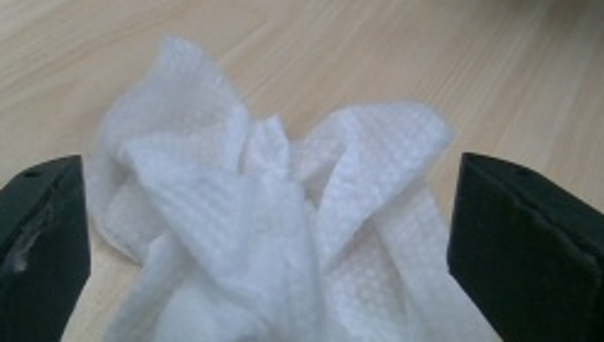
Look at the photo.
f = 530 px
Relative to the camera, the surface at (121, 111) sits at a depth of 6.3 inches.
From the camera, the surface at (23, 62) is more distant than the crumpled white wipe seen at (276, 254) by 1.8 inches.
The surface at (47, 131) is at a depth of 6.4 inches.
From where the picture was taken, the surface at (556, 259) is about 3.2 inches away.
The distance from the camera to the surface at (585, 102) is 10.1 inches.
The range from the camera to the surface at (472, 67) is 9.7 inches.
